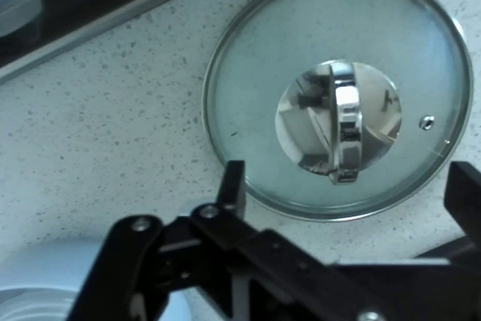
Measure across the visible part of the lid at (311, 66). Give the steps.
Actual size: about 17.3 cm
Opposite edges: (249, 4), (426, 181)
Apparent size = sqrt((426 - 249)^2 + (181 - 4)^2) = 250 px
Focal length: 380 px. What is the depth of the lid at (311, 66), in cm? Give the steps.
Depth = focal length * actual size / apparent size = 380 * 17.3 / 250 = 26.3 cm
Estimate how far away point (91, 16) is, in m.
0.191
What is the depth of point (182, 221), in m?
0.119
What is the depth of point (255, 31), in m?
0.234
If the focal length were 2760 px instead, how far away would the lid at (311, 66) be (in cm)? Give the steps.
Depth = focal length * actual size / apparent size = 2760 * 17.3 / 250 = 191.0 cm
